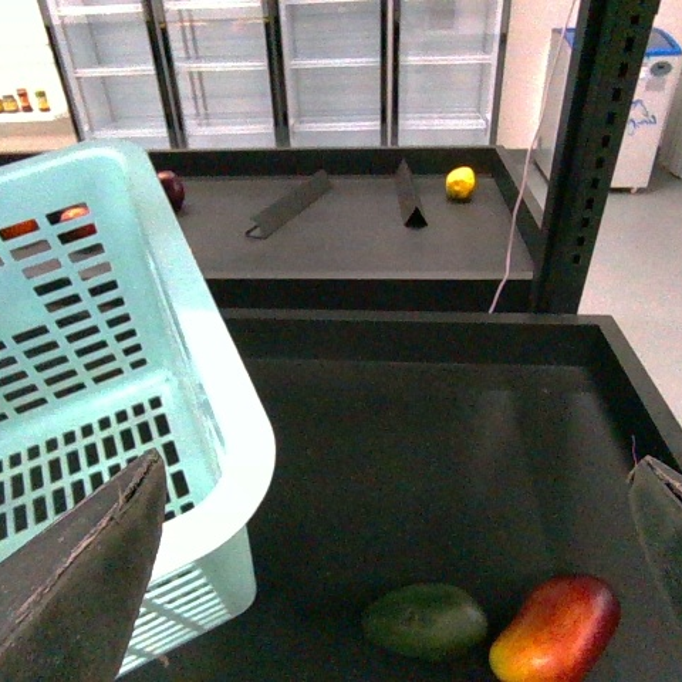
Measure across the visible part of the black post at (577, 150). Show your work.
Real size ~ 7.4 cm
Opposite edges: (557, 145), (616, 161)
Apparent size = sqrt((616 - 557)**2 + (161 - 145)**2) = 61 px
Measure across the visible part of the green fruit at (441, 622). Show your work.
Real size ~ 10.3 cm
Opposite edges: (363, 622), (486, 622)
Apparent size = 486 - 363 = 123 px
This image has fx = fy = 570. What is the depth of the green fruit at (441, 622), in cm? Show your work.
Depth = focal length * real size / apparent size = 570 * 10.3 / 123 = 47.7 cm
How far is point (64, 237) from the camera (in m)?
0.373
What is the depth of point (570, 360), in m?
0.808
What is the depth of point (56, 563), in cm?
7.1
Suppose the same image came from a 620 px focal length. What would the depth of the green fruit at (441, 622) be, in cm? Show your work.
Depth = focal length * real size / apparent size = 620 * 10.3 / 123 = 51.9 cm
